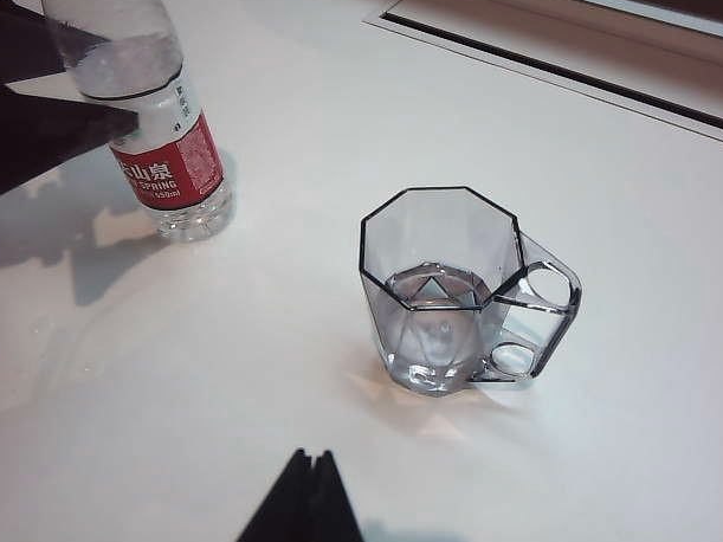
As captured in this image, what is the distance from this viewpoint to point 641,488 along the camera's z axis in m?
0.280

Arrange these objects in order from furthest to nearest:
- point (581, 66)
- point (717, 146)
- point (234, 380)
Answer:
1. point (581, 66)
2. point (717, 146)
3. point (234, 380)

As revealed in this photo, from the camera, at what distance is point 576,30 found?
0.551 m

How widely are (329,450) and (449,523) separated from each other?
0.073 metres

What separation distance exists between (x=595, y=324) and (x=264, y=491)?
0.731ft

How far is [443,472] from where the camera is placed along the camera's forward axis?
0.955 ft

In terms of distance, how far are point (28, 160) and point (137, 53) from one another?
80 mm

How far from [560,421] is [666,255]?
153 mm

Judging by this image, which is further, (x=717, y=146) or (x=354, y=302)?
(x=717, y=146)

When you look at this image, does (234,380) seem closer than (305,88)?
Yes

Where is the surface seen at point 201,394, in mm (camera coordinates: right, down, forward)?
(-97, 75, 328)

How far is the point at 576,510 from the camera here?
27.6 centimetres

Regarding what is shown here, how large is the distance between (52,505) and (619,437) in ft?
1.019

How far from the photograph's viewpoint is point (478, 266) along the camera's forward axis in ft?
1.011

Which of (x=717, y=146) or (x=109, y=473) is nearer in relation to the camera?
(x=109, y=473)

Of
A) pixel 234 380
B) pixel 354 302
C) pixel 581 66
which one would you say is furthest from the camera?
pixel 581 66

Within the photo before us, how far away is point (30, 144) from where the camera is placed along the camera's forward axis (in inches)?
11.00

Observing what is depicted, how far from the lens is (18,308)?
1.238ft

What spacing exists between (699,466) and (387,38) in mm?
471

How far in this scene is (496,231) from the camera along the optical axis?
0.276 meters

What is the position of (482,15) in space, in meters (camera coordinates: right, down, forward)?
(0.130, -0.275, 0.579)

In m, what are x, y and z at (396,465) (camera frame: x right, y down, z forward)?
(0.019, 0.106, 0.295)

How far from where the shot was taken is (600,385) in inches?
12.45
